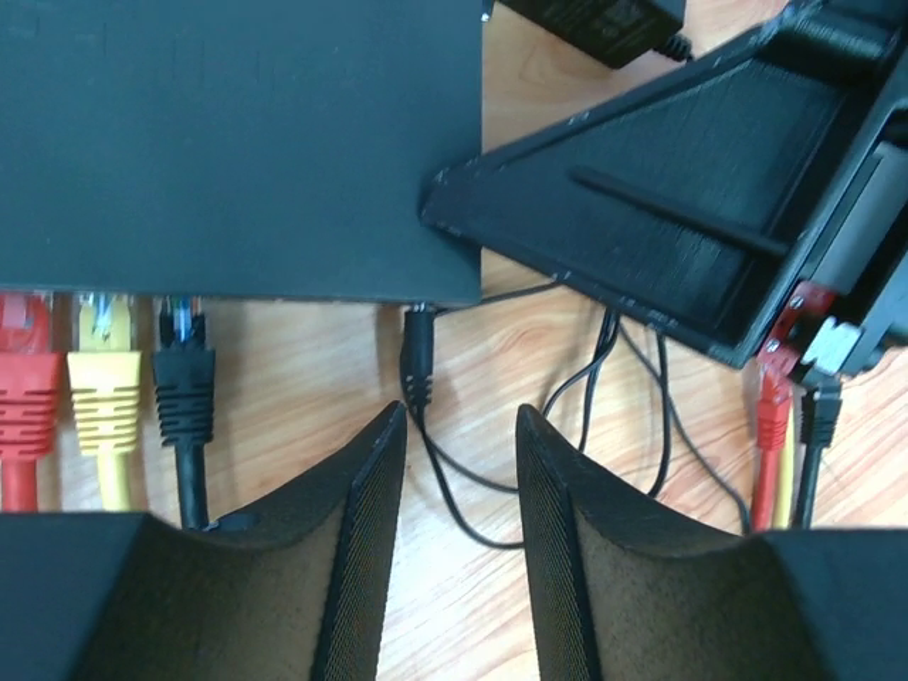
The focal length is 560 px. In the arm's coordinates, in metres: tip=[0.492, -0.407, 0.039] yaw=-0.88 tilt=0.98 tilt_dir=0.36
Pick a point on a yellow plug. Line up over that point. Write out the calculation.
Yellow plug: pixel (105, 365)
Where the gripper would land: (429, 414)
Offset right in the picture ≈ -0.082 m
Offset up in the picture ≈ 0.015 m
Picture right, in the arm's axes = (cos(yaw), sin(yaw)) = (cos(-0.88), sin(-0.88)) = (0.637, -0.771)
Picture up, in the arm's axes = (-sin(yaw), cos(yaw)) = (0.771, 0.637)
Move = offset right × picture right + offset up × picture up = -0.082 × (0.637, -0.771) + 0.015 × (0.771, 0.637) = (-0.041, 0.073) m
New position = tip + move = (0.492, -0.407) + (-0.041, 0.073) = (0.451, -0.334) m
Distance to move = √((-0.041)² + 0.073²) = 0.084 m
Lined up before the move (within 0.02 m)? 0.084 ≥ 0.02, so no
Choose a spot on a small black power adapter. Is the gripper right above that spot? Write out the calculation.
Small black power adapter: pixel (613, 29)
Where the gripper would land: (429, 414)
Offset right in the picture ≈ 0.053 m
Offset up in the picture ≈ 0.124 m
Picture right, in the arm's axes = (cos(yaw), sin(yaw)) = (cos(-0.88), sin(-0.88)) = (0.637, -0.771)
Picture up, in the arm's axes = (-sin(yaw), cos(yaw)) = (0.771, 0.637)
Move = offset right × picture right + offset up × picture up = 0.053 × (0.637, -0.771) + 0.124 × (0.771, 0.637) = (0.129, 0.038) m
New position = tip + move = (0.492, -0.407) + (0.129, 0.038) = (0.621, -0.369) m
Distance to move = √(0.129² + 0.038²) = 0.134 m
Lined up (within 0.02 m)? 0.134 ≥ 0.02, so no
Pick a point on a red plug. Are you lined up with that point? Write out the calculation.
Red plug: pixel (773, 405)
Where the gripper would land: (429, 414)
Offset right in the picture ≈ 0.141 m
Offset up in the picture ≈ 0.000 m
Picture right, in the arm's axes = (cos(yaw), sin(yaw)) = (cos(-0.88), sin(-0.88)) = (0.637, -0.771)
Picture up, in the arm's axes = (-sin(yaw), cos(yaw)) = (0.771, 0.637)
Move = offset right × picture right + offset up × picture up = 0.141 × (0.637, -0.771) + 0.000 × (0.771, 0.637) = (0.090, -0.109) m
New position = tip + move = (0.492, -0.407) + (0.090, -0.109) = (0.582, -0.516) m
Distance to move = √(0.090² + (-0.109)²) = 0.141 m
Lined up (within 0.02 m)? 0.141 ≥ 0.02, so no
